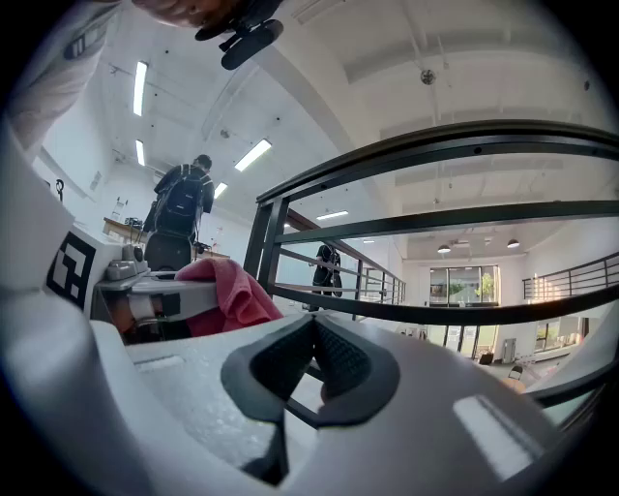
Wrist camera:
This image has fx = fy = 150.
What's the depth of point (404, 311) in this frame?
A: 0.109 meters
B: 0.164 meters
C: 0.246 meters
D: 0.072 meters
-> C: 0.246 meters
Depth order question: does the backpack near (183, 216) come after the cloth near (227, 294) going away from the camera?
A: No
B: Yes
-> B: Yes
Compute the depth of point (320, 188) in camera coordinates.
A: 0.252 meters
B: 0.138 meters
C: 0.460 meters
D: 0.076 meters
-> C: 0.460 meters
